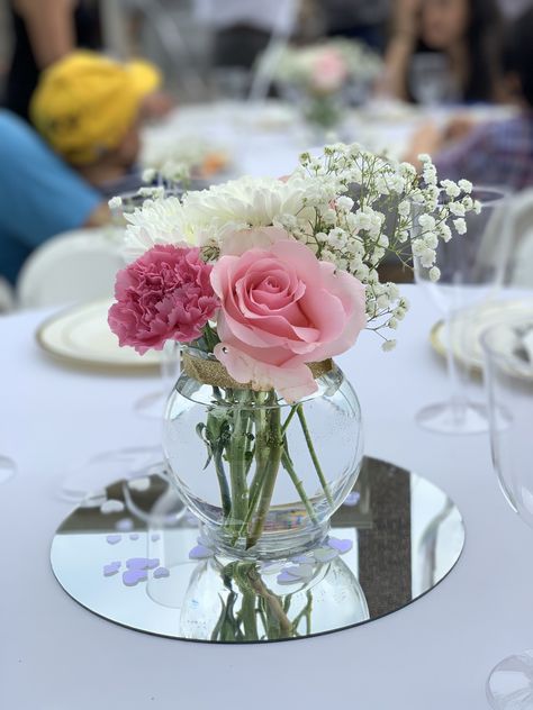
### Please tell me the depth of the clear glass vase @ (262,458) as seen from the camera. Report lengths in centimetres. Number only.
86.7

### the depth at the wine glass @ (459,301) (centimetres)? Number only.
116.4

### Range to the white plate @ (90,339) (centimetres)? Number only.
140.2

### What's the depth to the spot at pixel (452,604) (centimetres)? Number only.
88.0

### How far apart are the white plate @ (90,339) and the wine glass @ (459,301) in real space, point to point (centimetres)? Number only.
40.2

